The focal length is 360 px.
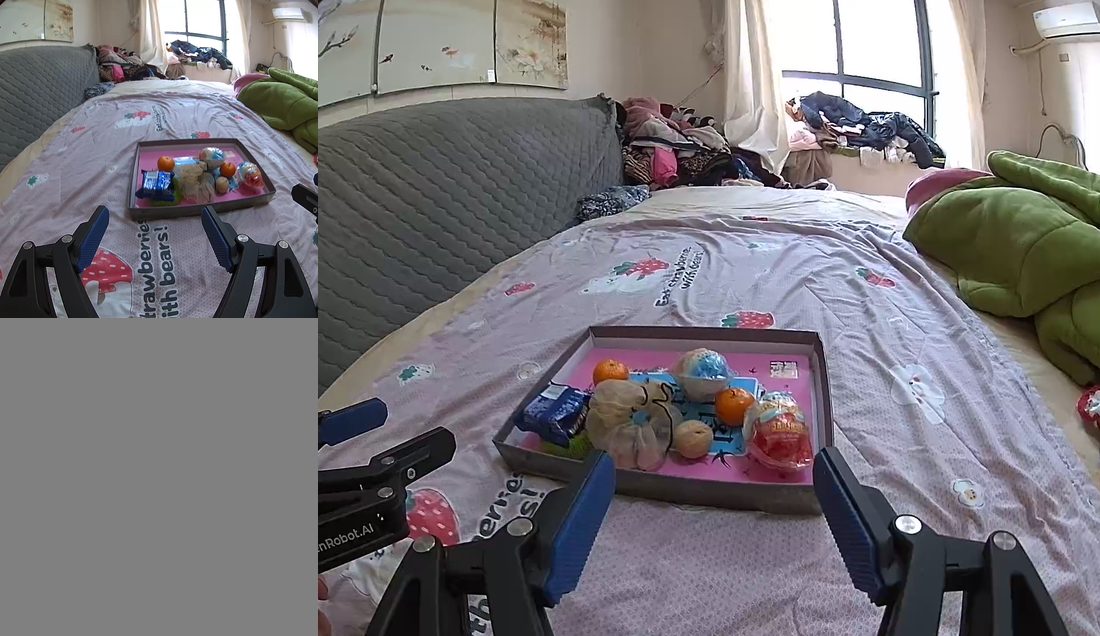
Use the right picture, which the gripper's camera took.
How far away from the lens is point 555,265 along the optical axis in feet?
2.558

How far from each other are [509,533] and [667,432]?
0.232 metres

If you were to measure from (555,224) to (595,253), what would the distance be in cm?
55.6

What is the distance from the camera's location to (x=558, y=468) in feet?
0.870

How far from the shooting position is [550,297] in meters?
0.625

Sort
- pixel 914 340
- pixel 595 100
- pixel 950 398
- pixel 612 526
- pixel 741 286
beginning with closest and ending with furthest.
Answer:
1. pixel 612 526
2. pixel 950 398
3. pixel 914 340
4. pixel 741 286
5. pixel 595 100

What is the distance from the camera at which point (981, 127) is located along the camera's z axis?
183.4cm

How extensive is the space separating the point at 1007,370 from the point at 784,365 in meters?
0.310

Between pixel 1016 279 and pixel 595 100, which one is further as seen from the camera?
pixel 595 100

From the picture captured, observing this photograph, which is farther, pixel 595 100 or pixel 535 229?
pixel 595 100

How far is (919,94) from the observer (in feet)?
8.131

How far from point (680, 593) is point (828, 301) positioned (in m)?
0.462

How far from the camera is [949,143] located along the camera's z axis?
231.2 centimetres

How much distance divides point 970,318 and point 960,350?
11.0 cm

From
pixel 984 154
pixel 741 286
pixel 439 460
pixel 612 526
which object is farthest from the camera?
pixel 984 154

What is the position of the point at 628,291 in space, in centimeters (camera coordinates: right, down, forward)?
(-13.8, -4.7, 61.3)

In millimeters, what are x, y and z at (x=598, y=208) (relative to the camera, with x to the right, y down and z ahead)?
(-441, -445, 1341)

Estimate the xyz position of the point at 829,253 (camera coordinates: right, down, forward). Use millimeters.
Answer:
(248, -139, 707)

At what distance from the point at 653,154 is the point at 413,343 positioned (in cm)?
162.7

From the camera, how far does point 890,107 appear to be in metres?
2.636

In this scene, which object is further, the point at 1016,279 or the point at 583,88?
the point at 583,88

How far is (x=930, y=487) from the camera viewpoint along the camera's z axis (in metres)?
0.228

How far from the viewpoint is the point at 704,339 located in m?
0.443
